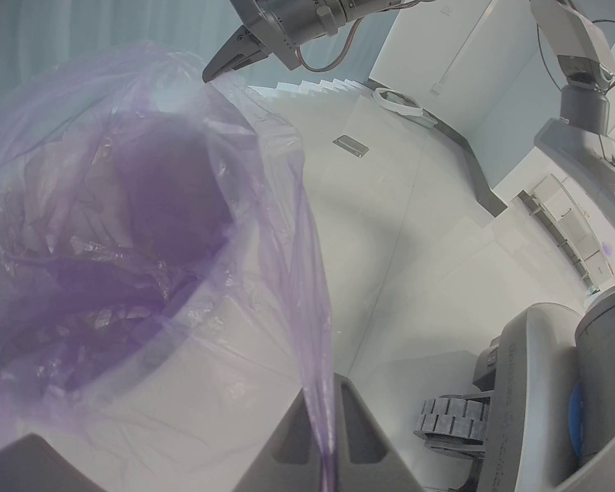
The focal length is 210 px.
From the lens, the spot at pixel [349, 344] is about 0.35m away.
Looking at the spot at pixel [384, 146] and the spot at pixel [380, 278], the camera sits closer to the spot at pixel [380, 278].
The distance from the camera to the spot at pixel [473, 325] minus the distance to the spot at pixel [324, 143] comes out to -0.29m.
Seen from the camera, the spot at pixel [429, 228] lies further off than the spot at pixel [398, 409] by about 0.31m.
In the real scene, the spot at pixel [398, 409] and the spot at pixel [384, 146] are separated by 0.94m, point to point.
